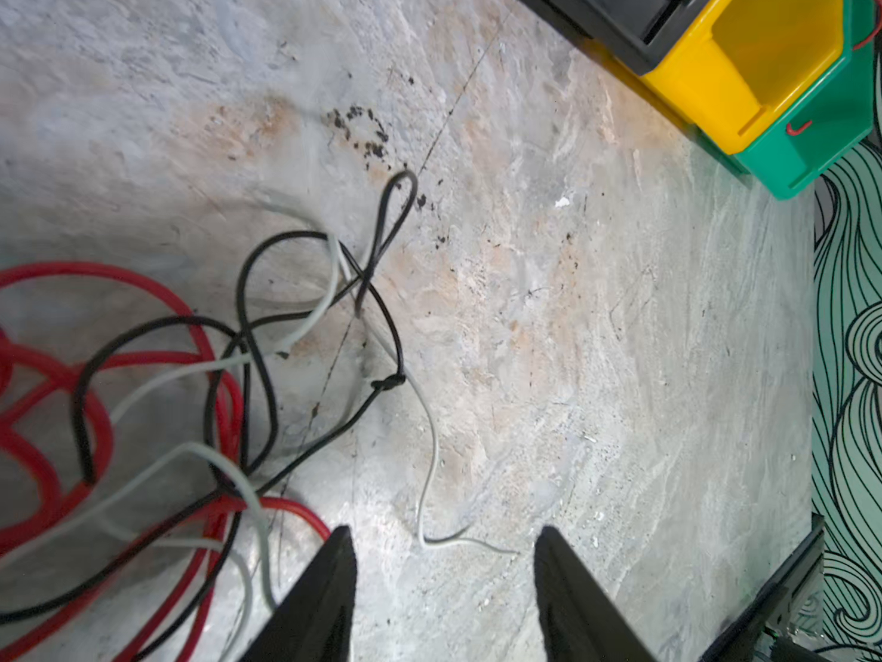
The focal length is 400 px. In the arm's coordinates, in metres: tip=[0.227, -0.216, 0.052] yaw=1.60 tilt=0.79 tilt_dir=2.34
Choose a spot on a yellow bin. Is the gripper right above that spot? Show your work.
Yellow bin: pixel (773, 39)
Spot straight below the gripper: (353, 484)
Gap right in the image ≈ 0.249 m
Gap up in the image ≈ 0.214 m
Image right, in the arm's axes = (cos(yaw), sin(yaw)) = (cos(1.60), sin(1.60)) = (-0.029, 1.000)
Image up, in the arm's axes = (-sin(yaw), cos(yaw)) = (-1.000, -0.029)
Move = gap right · image right + gap up · image up = 0.249 · (-0.029, 1.000) + 0.214 · (-1.000, -0.029) = (-0.221, 0.243) m
New position = tip + move = (0.227, -0.216) + (-0.221, 0.243) = (0.006, 0.027) m
Length of the move = √((-0.221)² + 0.243²) = 0.328 m
Lined up (within 0.02 m)? 0.328 ≥ 0.02, so no
